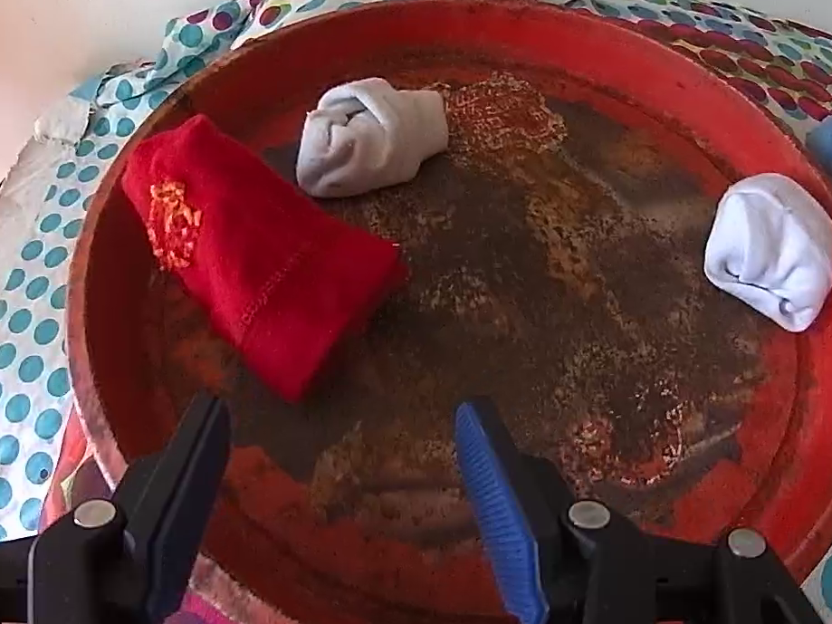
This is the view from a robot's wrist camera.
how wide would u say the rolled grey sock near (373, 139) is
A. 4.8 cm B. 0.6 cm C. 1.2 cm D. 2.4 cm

A

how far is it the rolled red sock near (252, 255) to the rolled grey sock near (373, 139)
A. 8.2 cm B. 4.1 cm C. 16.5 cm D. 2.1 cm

A

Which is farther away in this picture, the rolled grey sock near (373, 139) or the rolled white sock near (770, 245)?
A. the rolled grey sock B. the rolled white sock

A

